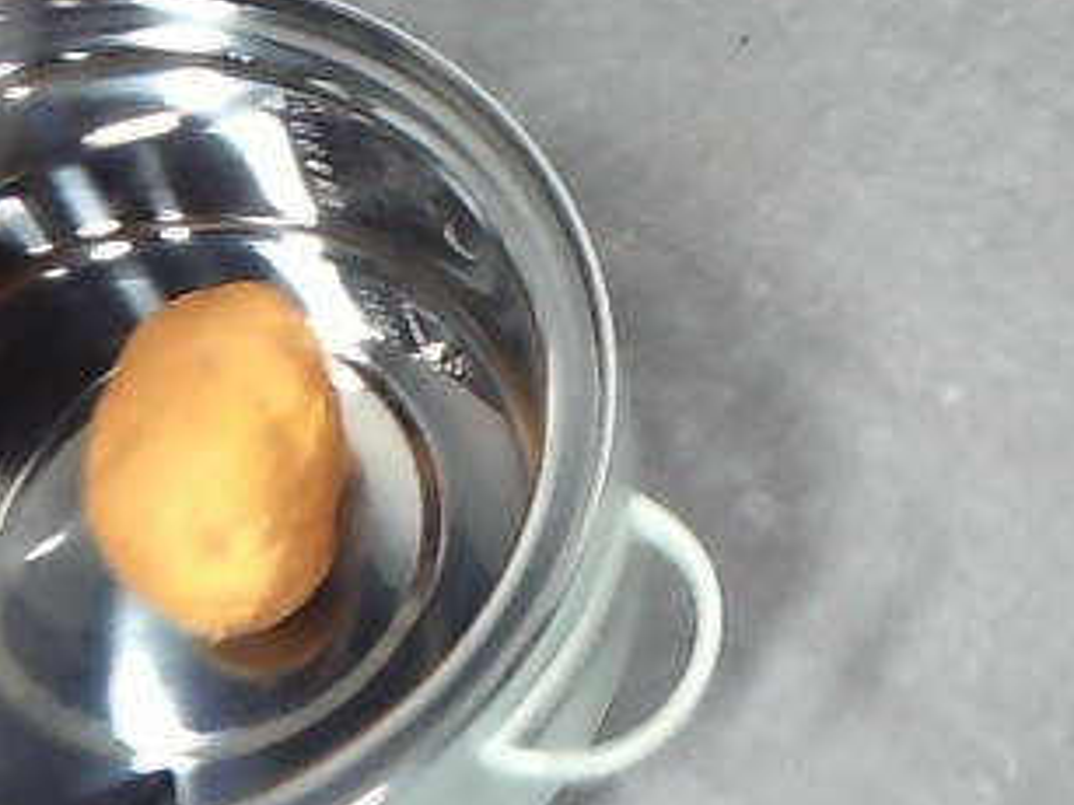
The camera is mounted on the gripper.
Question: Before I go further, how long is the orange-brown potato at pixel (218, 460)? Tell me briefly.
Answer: Measured end to end, the orange-brown potato at pixel (218, 460) is approximately 91mm.

